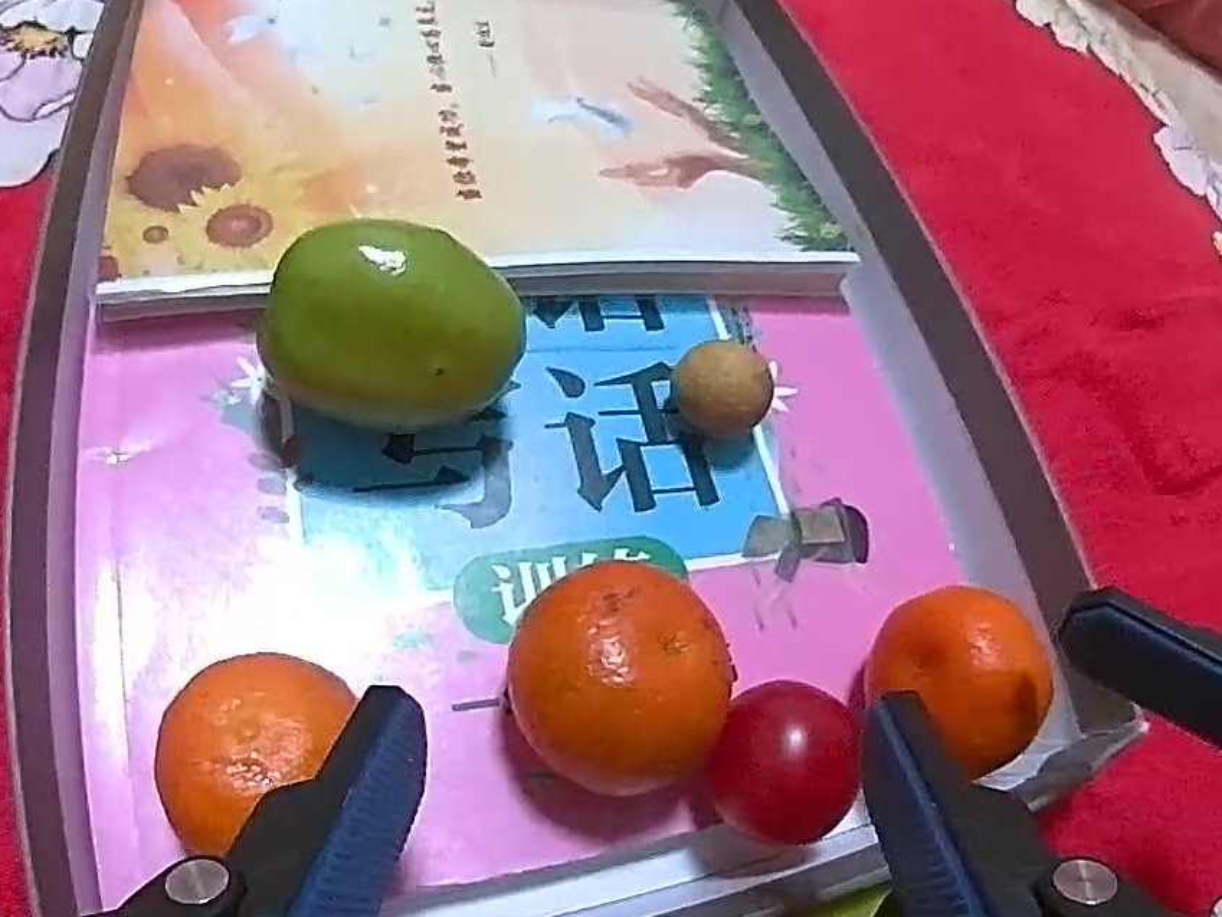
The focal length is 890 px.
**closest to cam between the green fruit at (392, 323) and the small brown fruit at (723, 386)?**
green fruit

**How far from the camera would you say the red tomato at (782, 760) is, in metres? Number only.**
0.153

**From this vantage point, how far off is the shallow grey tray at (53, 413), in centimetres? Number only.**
14.8

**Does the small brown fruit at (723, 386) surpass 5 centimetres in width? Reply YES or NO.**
NO

